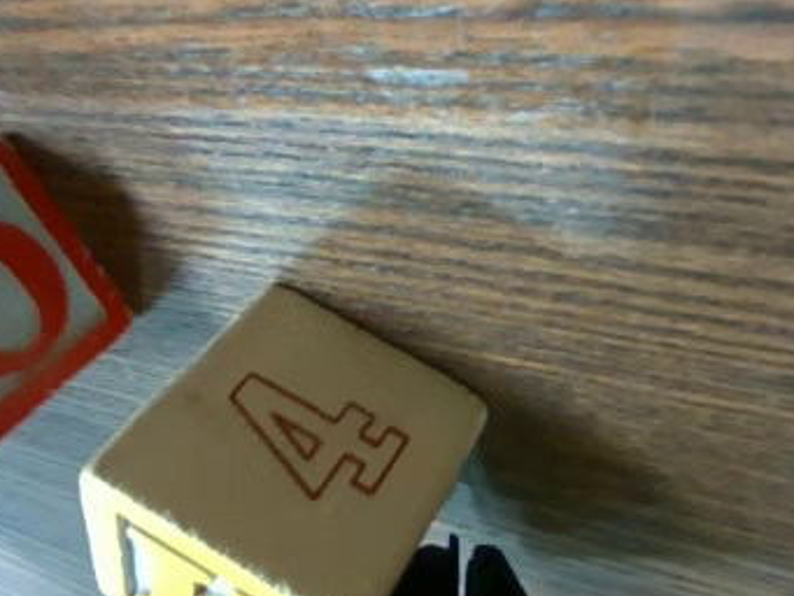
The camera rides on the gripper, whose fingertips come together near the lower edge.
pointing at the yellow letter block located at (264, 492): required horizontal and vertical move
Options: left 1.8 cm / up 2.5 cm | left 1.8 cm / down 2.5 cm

left 1.8 cm / up 2.5 cm

